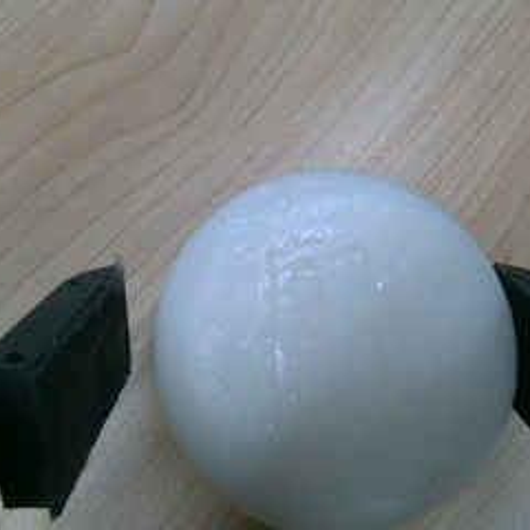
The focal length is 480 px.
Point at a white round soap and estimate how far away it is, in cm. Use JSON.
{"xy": [336, 341], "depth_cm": 6.7}
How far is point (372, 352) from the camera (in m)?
0.067
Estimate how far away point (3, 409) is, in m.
0.064
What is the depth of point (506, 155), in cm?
12.2
